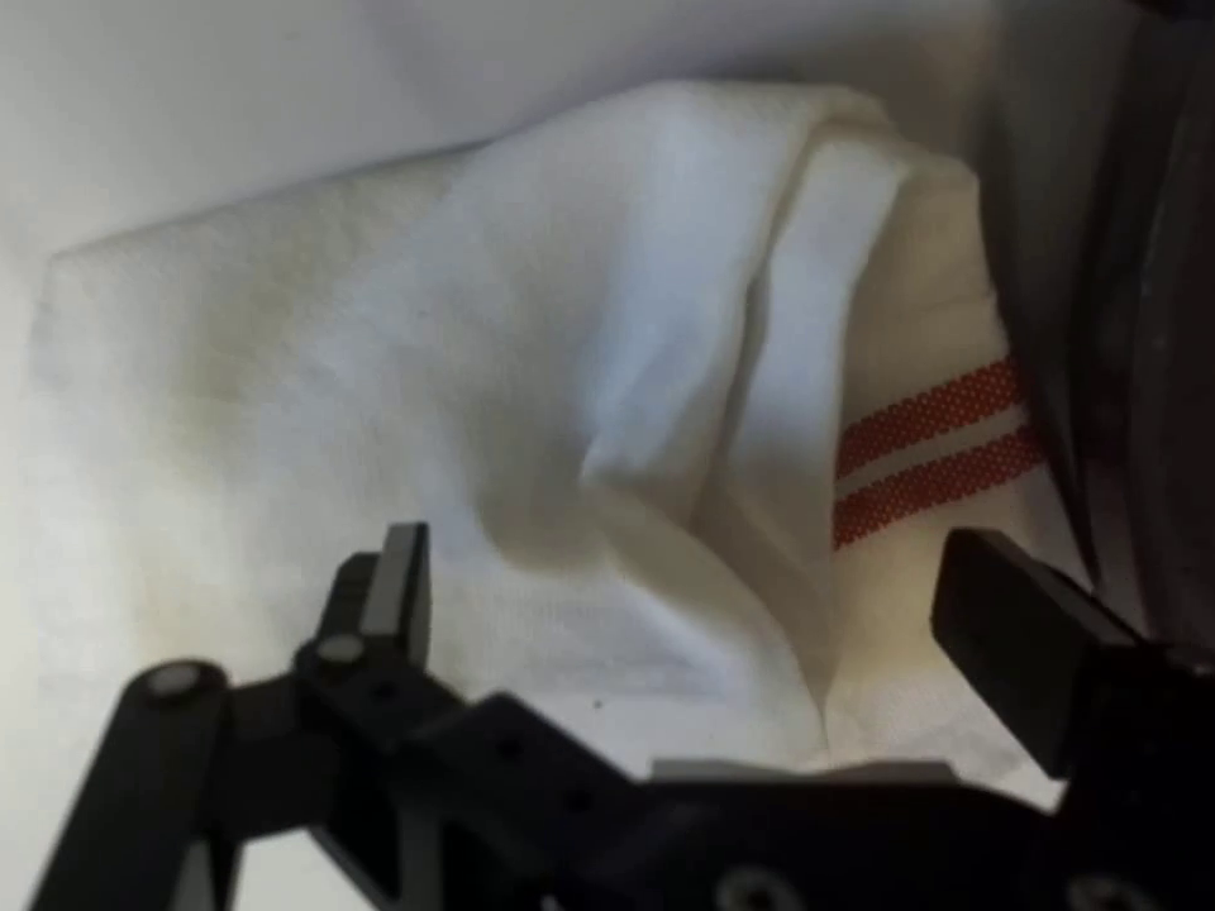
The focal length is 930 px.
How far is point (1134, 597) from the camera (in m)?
0.178
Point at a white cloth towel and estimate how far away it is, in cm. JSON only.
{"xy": [546, 339], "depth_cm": 16.4}
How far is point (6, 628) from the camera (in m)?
0.199
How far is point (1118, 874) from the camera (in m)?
0.075
